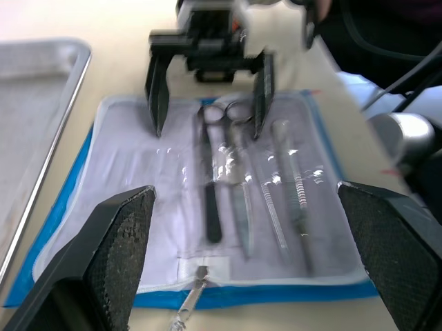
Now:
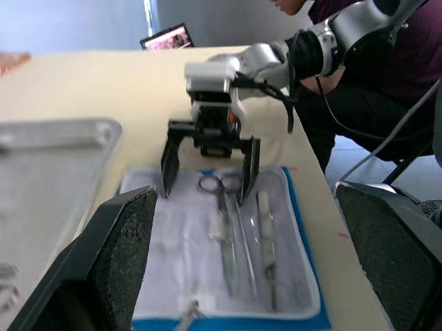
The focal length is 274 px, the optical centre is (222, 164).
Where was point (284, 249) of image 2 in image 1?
[316, 194]
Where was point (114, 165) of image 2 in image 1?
[85, 97]
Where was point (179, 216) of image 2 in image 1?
[173, 157]
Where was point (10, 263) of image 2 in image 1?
out of view
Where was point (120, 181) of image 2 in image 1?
[93, 115]
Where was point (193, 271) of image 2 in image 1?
[196, 227]
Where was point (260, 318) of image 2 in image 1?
[292, 284]
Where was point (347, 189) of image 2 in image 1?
on the gripper
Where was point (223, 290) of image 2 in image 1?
[239, 250]
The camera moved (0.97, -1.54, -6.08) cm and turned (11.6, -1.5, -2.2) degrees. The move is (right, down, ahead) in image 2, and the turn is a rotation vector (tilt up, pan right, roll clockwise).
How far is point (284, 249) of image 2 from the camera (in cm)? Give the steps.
Match in image 1: (316, 194)
Lens distortion: small
Corrected for the turn = (316, 194) rotated by (-11.6, 1.5, 2.2) degrees = (326, 257)
Shift in x = 326 - 284 = 42 px
Pixels from centre = 326 - 222 = 104 px
Depth = (focal length × move right - pixels from centre × move ahead) / shift = (274 × 0.97 - 104 × (-6.08)) / 42 = (265.78 - (-632.32)) / 42 = 898.1 / 42 = 21.4 cm
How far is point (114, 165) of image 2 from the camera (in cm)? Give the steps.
Match in image 1: (85, 97)
Lens distortion: small
Corrected for the turn = (85, 97) rotated by (-11.6, 1.5, 2.2) degrees = (99, 149)
Shift in y = 149 - 165 = -16 px
Pixels from centre = 149 - 164 = -15 px
Depth = (focal length × move down - pixels from centre × move ahead) / shift = (274 × (-1.54) - (-15) × (-6.08)) / (-16) = (-421.96 - 91.2) / (-16) = -513.16 / (-16) = 32.1 cm
